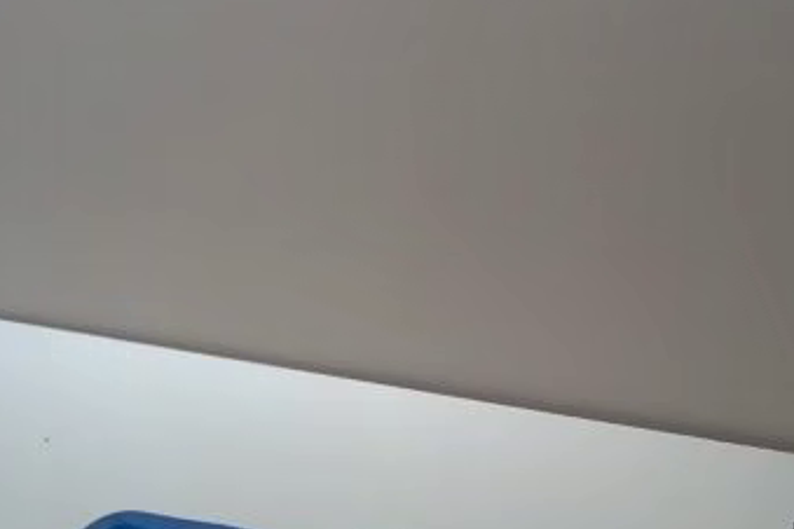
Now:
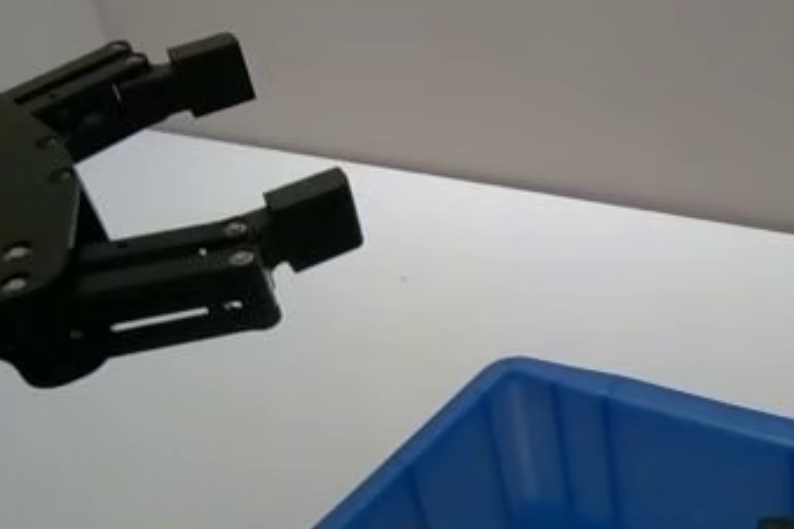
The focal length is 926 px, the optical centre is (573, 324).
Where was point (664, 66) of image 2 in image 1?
[319, 240]
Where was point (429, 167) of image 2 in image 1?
[94, 325]
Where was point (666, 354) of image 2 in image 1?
[302, 505]
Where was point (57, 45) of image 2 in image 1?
out of view
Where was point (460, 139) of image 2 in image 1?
[126, 299]
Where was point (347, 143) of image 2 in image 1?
[6, 300]
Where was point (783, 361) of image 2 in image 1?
[409, 508]
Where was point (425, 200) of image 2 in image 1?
[83, 358]
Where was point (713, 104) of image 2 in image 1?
[364, 275]
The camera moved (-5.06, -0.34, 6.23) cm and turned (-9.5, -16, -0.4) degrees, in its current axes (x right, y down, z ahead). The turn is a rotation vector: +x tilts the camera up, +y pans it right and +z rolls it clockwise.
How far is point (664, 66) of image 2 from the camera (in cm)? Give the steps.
In image 1: (319, 240)
Lens distortion: small
Without the rotation = (319, 240) rotated by (9.5, 16, 0.4) degrees = (582, 86)
Parallax in x = 582 - 664 = -82 px
Pixels from centre = 582 - 573 = 9 px
Depth = (focal length × move right - pixels from centre × move ahead) / parallax = (926 × (-5.06) - 9 × 6.23) / (-82) = (-4685.56 - 56.07) / (-82) = -4741.63 / (-82) = 57.8 cm
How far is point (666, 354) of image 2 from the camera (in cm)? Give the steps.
In image 1: (302, 505)
Lens distortion: small
Without the rotation = (302, 505) rotated by (9.5, 16, 0.4) degrees = (570, 343)
Parallax in x = 570 - 666 = -96 px
Pixels from centre = 570 - 573 = -3 px
Depth = (focal length × move right - pixels from centre × move ahead) / parallax = (926 × (-5.06) - (-3) × 6.23) / (-96) = (-4685.56 - (-18.69)) / (-96) = -4666.87 / (-96) = 48.6 cm
